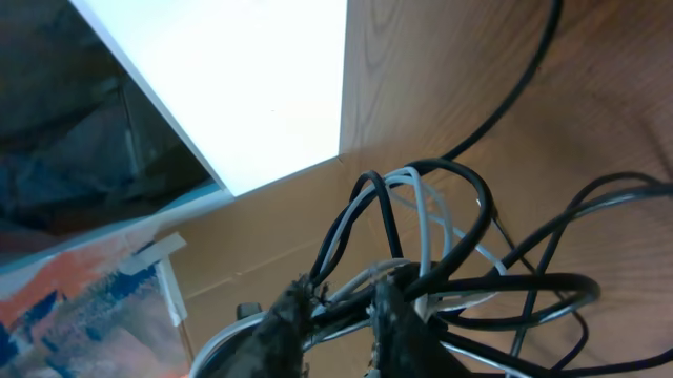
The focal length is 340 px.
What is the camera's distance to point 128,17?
444mm

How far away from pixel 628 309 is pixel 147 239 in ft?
3.516

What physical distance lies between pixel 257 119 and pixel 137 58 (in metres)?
0.287

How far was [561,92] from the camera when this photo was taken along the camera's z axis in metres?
0.260

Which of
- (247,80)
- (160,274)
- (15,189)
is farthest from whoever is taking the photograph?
(15,189)

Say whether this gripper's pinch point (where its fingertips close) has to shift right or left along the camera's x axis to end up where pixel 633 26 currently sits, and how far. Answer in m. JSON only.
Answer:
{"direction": "right", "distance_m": 0.177}

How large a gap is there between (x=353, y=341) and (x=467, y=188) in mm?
640

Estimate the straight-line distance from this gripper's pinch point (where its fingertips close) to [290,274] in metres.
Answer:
0.912

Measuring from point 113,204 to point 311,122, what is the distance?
2.172 feet

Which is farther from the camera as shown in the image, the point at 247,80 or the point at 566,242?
the point at 247,80

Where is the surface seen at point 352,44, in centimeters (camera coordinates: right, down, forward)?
(3.5, -25.6, 61.1)

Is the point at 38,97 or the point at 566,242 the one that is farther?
the point at 38,97

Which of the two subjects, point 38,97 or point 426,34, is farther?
point 38,97

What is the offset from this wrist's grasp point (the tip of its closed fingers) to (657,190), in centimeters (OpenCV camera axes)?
(21.3, -3.2, 12.7)

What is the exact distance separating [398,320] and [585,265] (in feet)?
1.042

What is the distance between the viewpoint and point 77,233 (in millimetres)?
986

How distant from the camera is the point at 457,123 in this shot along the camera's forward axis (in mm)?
405

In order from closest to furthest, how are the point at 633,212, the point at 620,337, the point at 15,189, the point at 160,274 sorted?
the point at 633,212 → the point at 620,337 → the point at 160,274 → the point at 15,189

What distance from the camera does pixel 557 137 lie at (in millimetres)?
279

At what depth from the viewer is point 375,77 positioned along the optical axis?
0.578 meters

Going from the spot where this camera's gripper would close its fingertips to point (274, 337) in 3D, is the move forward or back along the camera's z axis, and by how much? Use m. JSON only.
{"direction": "back", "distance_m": 0.025}

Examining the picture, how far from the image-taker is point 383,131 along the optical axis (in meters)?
0.646

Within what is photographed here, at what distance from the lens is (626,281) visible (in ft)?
0.894

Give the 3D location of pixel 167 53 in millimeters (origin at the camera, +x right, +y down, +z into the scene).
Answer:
(-253, -205, 517)

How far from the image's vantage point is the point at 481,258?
1.583 feet

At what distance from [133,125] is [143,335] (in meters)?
0.658

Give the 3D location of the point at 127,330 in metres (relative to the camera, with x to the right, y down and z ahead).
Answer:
(-0.555, 0.388, 0.914)
